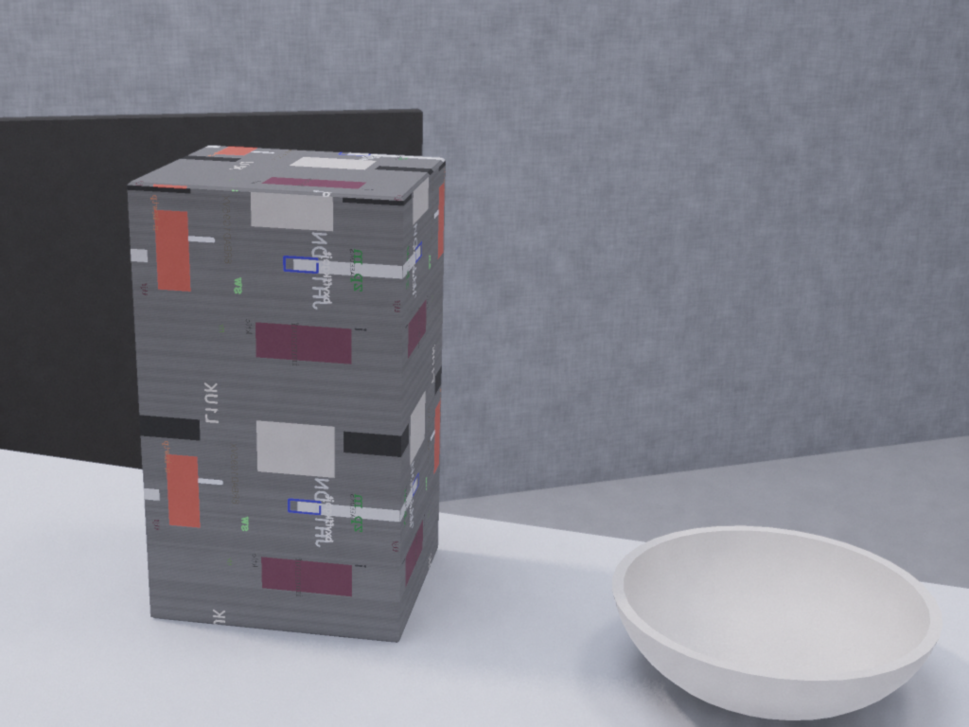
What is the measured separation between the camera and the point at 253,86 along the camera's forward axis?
8.954 feet

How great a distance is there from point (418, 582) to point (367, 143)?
41.6cm

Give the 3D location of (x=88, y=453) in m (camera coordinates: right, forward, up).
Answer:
(-0.222, 0.766, -0.051)

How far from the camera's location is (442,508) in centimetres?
313.2

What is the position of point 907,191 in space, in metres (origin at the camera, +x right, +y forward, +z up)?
(1.041, 3.366, 0.423)

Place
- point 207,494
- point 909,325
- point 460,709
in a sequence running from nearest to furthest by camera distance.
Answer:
1. point 460,709
2. point 207,494
3. point 909,325

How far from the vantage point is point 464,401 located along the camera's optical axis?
311.1 centimetres

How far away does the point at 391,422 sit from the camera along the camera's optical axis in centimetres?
35.5

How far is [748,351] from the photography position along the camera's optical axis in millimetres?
3344

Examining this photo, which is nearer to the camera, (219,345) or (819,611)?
(219,345)

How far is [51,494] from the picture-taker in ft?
1.520

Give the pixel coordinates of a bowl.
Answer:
(775,619)

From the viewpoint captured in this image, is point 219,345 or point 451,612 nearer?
point 219,345

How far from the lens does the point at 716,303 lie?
3270 mm

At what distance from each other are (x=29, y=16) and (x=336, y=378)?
2.425m

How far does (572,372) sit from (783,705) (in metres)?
2.868

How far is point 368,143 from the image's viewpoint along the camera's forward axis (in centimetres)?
76.8

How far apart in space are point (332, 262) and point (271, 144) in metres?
0.423
